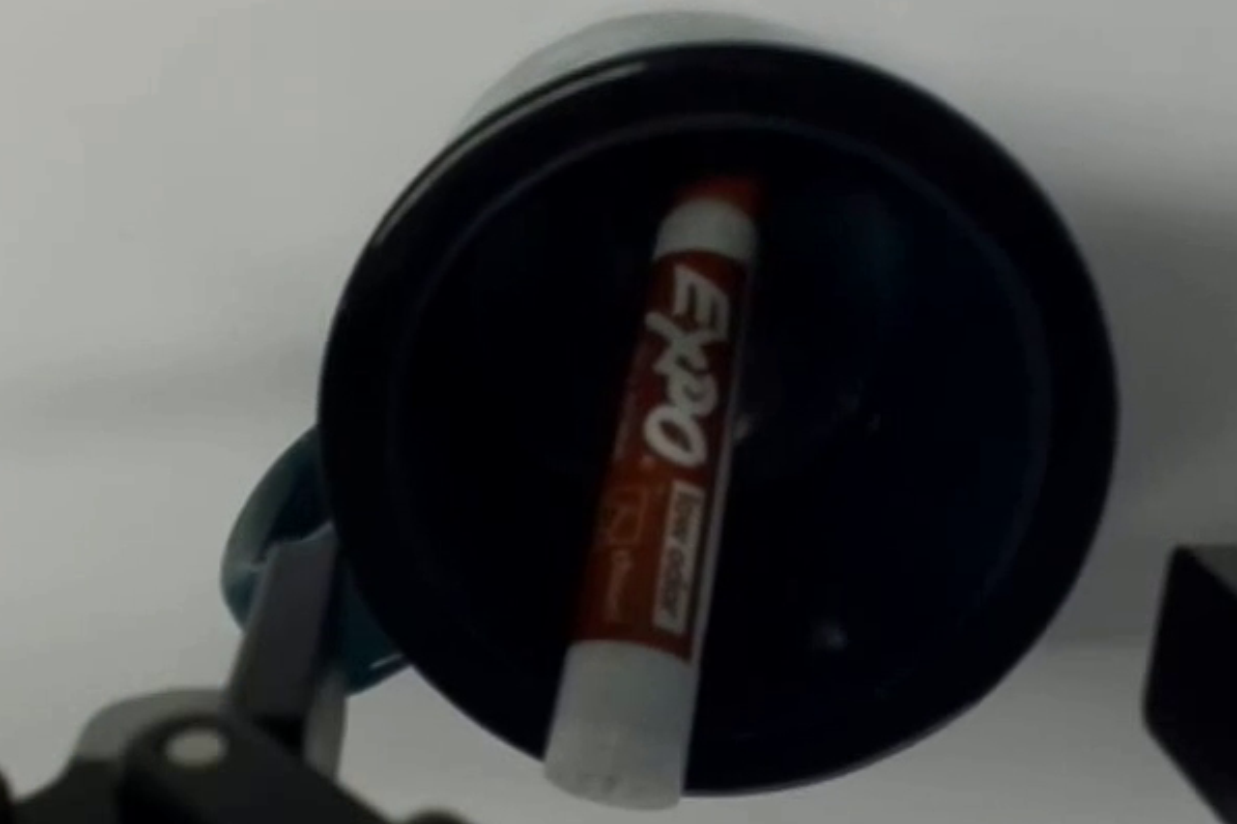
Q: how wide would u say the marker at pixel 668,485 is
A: Approximately 0.016 m
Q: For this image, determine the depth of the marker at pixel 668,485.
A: Approximately 0.207 m
